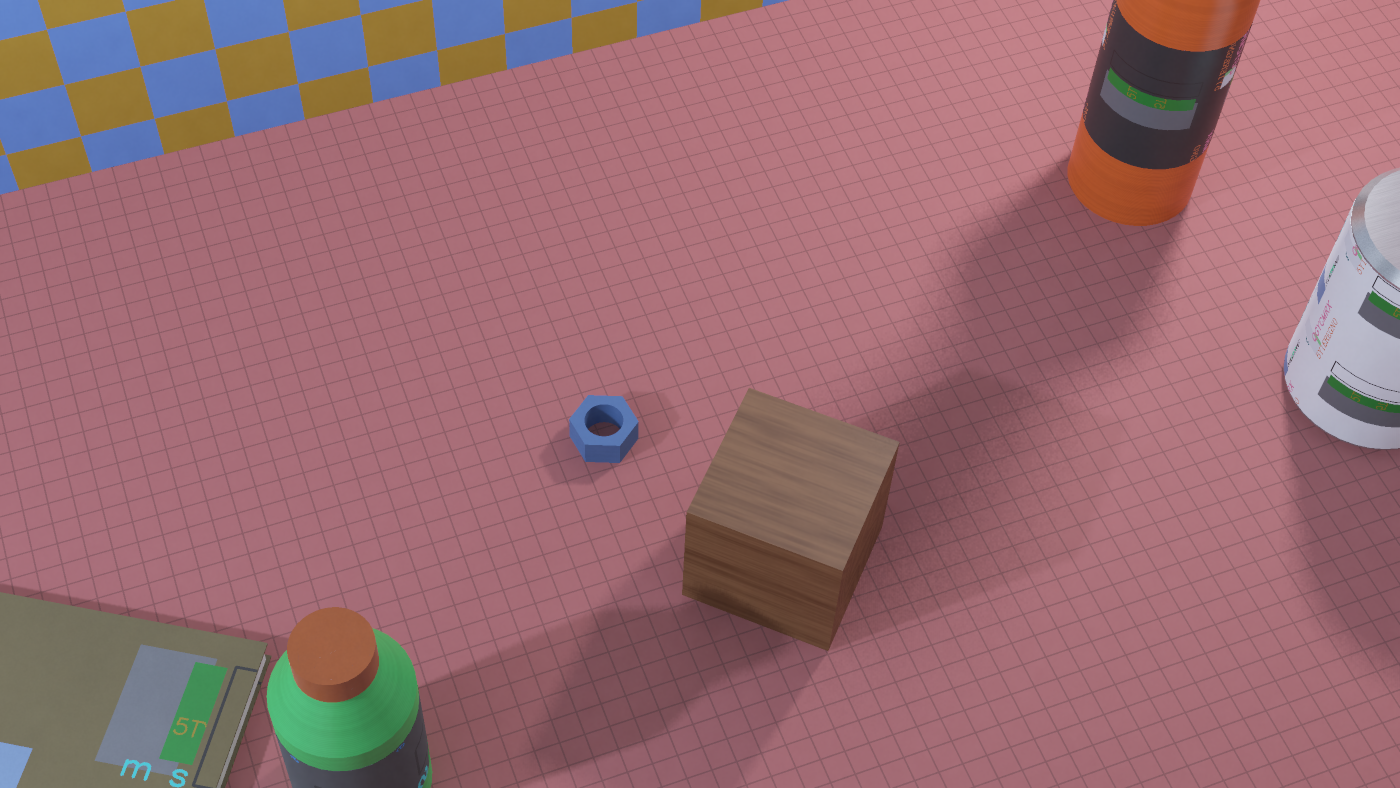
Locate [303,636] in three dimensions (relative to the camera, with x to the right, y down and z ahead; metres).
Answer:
(-0.136, 0.083, 0.691)

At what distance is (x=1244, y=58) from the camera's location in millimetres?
1017

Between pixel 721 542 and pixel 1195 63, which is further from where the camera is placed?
pixel 1195 63

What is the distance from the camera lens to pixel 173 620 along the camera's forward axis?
2.668ft

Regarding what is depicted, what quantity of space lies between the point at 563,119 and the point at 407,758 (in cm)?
36.5

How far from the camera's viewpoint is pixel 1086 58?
1.013 metres

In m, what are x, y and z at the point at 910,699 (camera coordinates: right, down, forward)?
(0.084, 0.122, 0.804)

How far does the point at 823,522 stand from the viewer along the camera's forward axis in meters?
0.775

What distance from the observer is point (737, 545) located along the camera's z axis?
30.69 inches

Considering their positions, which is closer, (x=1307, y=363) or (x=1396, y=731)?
(x=1396, y=731)

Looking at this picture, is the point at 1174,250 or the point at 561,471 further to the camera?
the point at 1174,250

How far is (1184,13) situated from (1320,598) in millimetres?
250

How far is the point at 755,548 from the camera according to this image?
0.776 metres

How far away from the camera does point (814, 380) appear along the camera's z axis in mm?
893

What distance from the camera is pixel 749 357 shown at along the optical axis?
0.899 meters

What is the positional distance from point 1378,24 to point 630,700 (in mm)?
541

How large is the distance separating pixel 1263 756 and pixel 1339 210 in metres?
0.295
